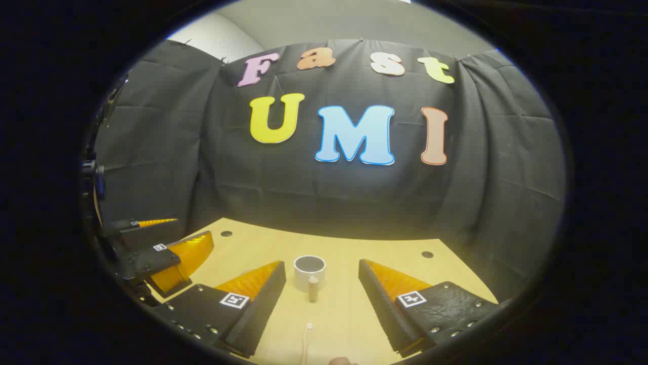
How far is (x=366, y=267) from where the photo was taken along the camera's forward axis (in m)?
0.127

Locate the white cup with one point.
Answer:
[309,272]

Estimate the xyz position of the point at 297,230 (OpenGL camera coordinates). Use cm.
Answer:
(-13.7, -25.1, -78.3)

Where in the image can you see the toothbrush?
[305, 342]

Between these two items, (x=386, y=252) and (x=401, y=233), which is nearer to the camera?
(x=386, y=252)

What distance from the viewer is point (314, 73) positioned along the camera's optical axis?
68.5cm

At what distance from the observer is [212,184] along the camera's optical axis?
31.68 inches

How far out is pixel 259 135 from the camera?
765mm

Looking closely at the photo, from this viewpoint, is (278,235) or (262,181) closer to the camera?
(278,235)

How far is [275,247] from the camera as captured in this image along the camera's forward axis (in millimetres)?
526

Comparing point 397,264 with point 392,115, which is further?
point 392,115

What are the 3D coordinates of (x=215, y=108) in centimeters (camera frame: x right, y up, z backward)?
(-67.6, 54.8, -72.2)

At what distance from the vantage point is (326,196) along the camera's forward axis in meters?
0.737

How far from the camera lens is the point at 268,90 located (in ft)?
2.404

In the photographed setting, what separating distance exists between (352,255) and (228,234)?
0.492 meters

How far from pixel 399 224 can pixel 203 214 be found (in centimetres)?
106.6

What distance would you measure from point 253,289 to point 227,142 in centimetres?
95.3

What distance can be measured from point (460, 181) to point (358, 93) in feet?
2.310

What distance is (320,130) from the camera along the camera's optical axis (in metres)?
0.713
